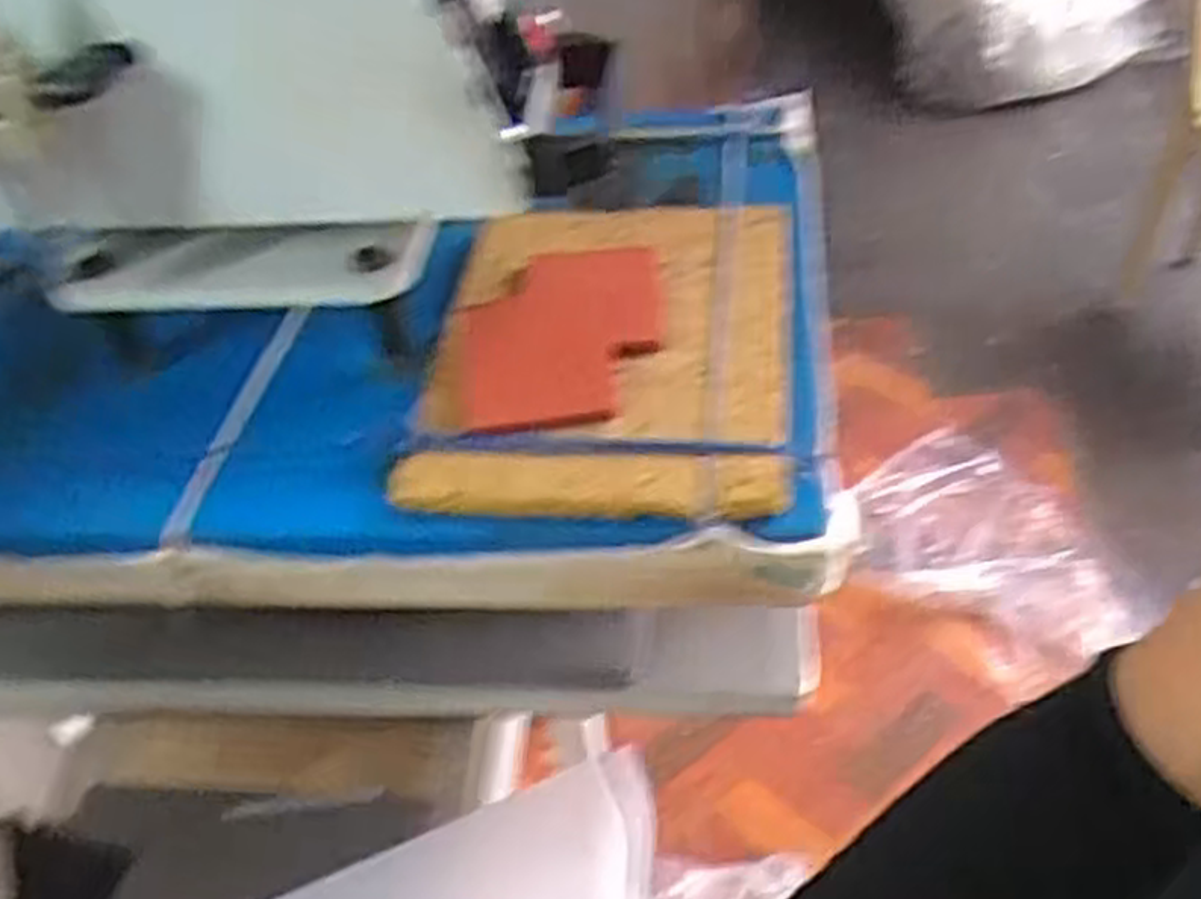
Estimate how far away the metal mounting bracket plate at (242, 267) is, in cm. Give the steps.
Opposite edges: (57, 284), (425, 267)
True span ≈ 19.1 cm
Span in pixels = √((425 - 57)² + (284 - 267)²) = 368 px
Focal length ≈ 1130 px
Distance = focal length · true span / span in pixels = 1130 · 19.1 / 368 = 58.6 cm
